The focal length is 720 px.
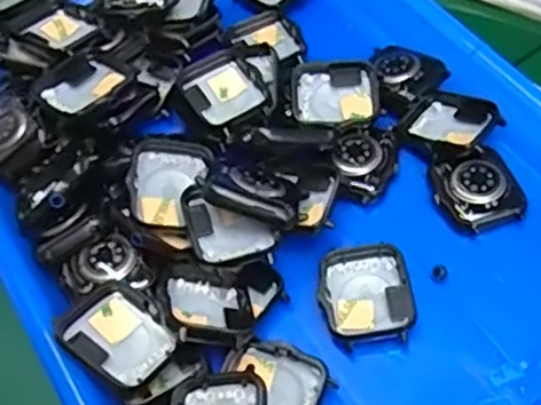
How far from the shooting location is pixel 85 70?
14.53 inches

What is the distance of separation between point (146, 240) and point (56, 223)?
42 millimetres

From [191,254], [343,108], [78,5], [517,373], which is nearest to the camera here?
[517,373]

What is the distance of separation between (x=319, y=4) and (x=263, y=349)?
0.22 metres

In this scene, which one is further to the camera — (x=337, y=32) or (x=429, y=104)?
(x=337, y=32)

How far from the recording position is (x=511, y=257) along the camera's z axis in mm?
314

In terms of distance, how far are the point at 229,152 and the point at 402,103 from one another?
8.9cm

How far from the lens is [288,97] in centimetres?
36.4

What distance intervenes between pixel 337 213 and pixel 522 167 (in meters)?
0.09

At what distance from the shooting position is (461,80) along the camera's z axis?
0.37 meters

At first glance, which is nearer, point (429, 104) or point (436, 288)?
point (436, 288)

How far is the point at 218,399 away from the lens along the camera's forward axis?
27.2 centimetres

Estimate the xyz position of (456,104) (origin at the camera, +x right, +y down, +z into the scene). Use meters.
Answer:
(0.095, -0.050, 0.362)

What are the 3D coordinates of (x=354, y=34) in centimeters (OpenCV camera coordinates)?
(4.8, -9.4, 40.6)

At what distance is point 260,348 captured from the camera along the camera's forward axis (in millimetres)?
292

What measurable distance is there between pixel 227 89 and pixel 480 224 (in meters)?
0.14

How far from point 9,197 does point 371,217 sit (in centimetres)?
17.4

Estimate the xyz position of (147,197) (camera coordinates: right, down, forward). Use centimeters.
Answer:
(-5.5, -0.2, 32.7)

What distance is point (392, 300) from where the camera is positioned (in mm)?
307

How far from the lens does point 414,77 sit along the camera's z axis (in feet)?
1.18

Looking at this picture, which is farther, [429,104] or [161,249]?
[429,104]

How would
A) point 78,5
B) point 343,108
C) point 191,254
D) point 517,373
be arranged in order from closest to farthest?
1. point 517,373
2. point 191,254
3. point 343,108
4. point 78,5

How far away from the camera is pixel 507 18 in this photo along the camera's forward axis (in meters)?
0.42
